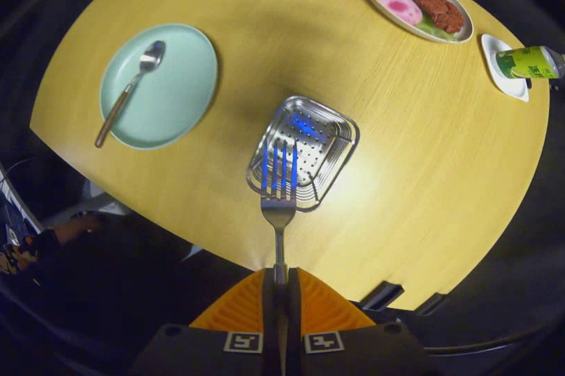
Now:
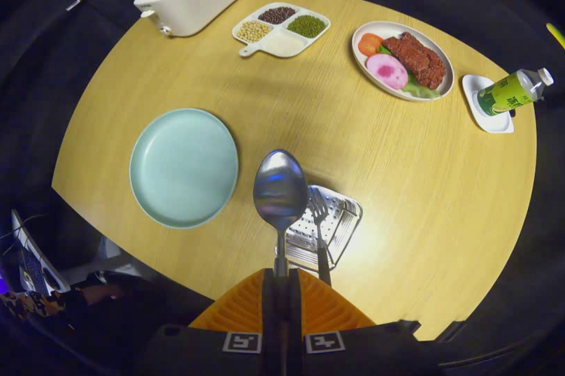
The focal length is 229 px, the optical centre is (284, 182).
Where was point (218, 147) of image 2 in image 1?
[197, 59]
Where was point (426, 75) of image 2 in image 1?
[444, 19]
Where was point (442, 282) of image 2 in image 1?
[434, 241]
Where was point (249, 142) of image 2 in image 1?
[233, 57]
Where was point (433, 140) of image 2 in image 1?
[444, 82]
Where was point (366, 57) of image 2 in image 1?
out of view
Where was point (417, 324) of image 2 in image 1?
[400, 285]
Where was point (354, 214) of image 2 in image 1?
[348, 139]
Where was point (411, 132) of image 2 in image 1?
[421, 67]
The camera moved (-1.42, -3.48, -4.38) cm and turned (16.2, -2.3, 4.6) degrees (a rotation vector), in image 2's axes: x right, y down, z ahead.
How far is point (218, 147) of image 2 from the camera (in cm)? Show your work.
Match in image 1: (197, 59)
Lens distortion: too large to triangulate
Depth by eye: about 34.4 cm
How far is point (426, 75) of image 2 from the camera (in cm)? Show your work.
Match in image 1: (444, 19)
Lens distortion: too large to triangulate
Depth by eye: about 28.8 cm
